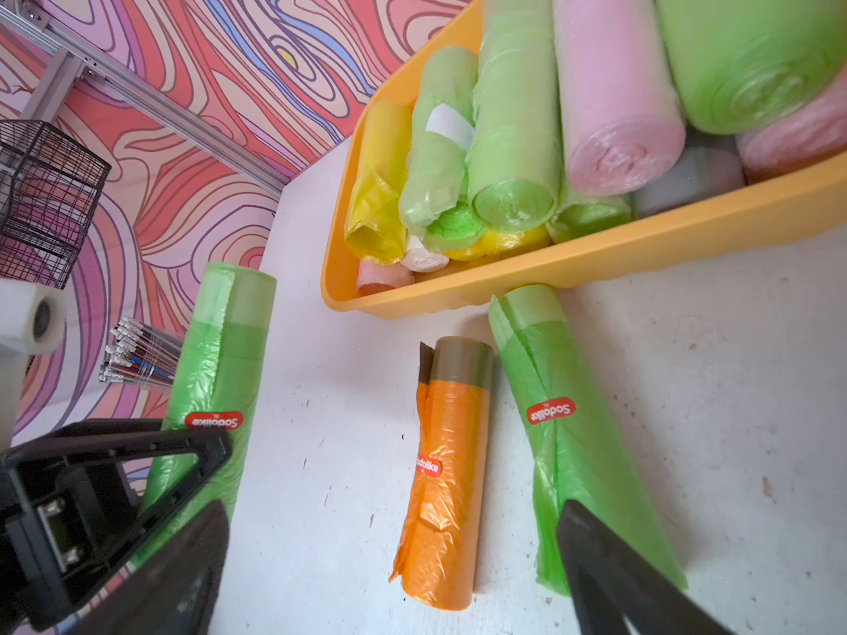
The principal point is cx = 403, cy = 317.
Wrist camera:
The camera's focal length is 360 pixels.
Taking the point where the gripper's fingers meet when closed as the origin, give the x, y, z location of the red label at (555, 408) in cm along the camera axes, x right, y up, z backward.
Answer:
8.4, 0.6, -8.9
